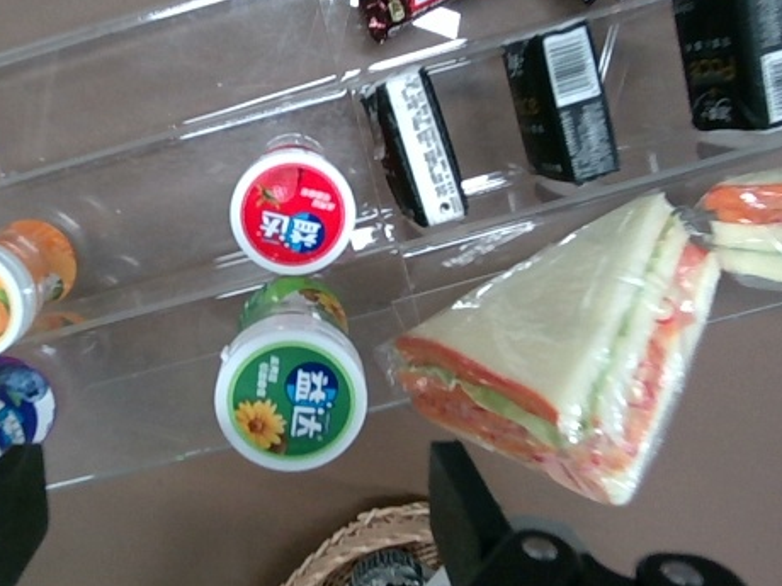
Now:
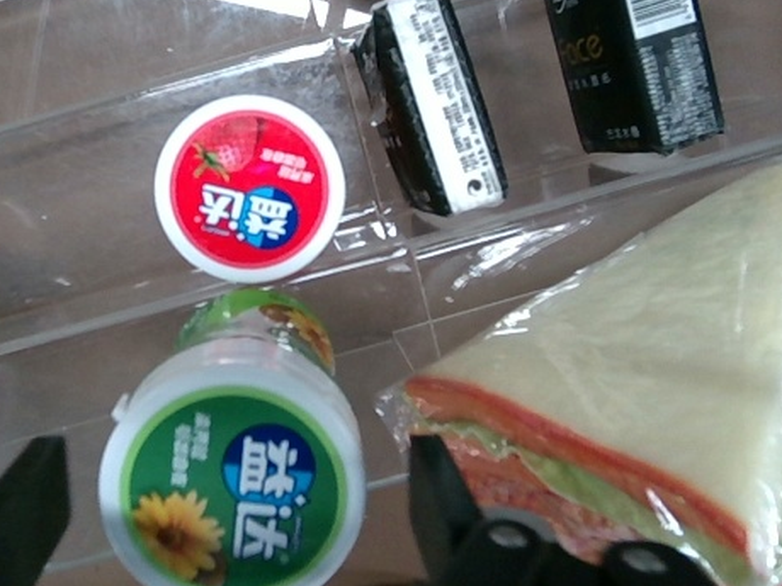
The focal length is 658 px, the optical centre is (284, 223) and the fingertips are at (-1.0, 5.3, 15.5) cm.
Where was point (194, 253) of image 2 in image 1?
[257, 256]
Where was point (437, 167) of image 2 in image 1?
[419, 194]
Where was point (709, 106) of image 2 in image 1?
[609, 152]
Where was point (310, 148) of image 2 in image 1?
[332, 188]
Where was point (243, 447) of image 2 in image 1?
[297, 375]
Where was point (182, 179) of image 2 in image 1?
[249, 207]
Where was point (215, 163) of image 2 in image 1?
[270, 197]
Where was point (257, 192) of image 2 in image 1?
[298, 216]
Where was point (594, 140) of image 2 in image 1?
[536, 167]
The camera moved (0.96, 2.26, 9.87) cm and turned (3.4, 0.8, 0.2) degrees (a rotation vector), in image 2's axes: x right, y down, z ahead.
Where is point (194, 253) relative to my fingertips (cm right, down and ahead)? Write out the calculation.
In image 1: (257, 256)
Lens distortion: small
With the camera's turn undone = (257, 256) rotated by (-3.4, -0.8, -0.2) degrees = (248, 295)
Disparity in x = 248 - 194 = 54 px
Pixels from centre = 248 - 284 = -36 px
Depth = (focal length × move right - pixels from centre × move ahead) / disparity = (658 × 0.96 - (-36) × 9.87) / 54 = (631.68 - (-355.32)) / 54 = 987 / 54 = 18.3 cm
Right of the camera = (x - centre x) × depth / focal length = (194 - 284) × 18.3 / 658 = -2.5 cm
Down from the camera = (y - centre y) × depth / focal length = (253 - 223) × 18.3 / 658 = 0.8 cm
From the fingertips = (right, down, depth) - fingertips = (-2.5, 0.8, 18.3) - (-1.0, 5.3, 15.5) = (-1.5, -4.5, 2.8) cm
If I closed now, would that point be between the fingertips? no
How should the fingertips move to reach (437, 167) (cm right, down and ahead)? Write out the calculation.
In image 1: (419, 194)
Lens distortion: small
With the camera's turn undone = (419, 194) rotated by (-3.4, -0.8, -0.2) degrees = (409, 233)
Disparity in y = 233 - 167 = 66 px
Pixels from centre = 233 - 223 = 10 px
Depth = (focal length × move down - pixels from centre × move ahead) / disparity = (658 × 2.26 - 10 × 9.87) / 66 = (1487.08 - 98.7) / 66 = 1388.38 / 66 = 21.0 cm
Right of the camera = (x - centre x) × depth / focal length = (437 - 284) × 21.0 / 658 = 4.9 cm
Down from the camera = (y - centre y) × depth / focal length = (167 - 223) × 21.0 / 658 = -1.8 cm
From the fingertips = (right, down, depth) - fingertips = (4.9, -1.8, 21.0) - (-1.0, 5.3, 15.5) = (5.9, -7.1, 5.5) cm
If I closed now, would that point be between the fingertips? no
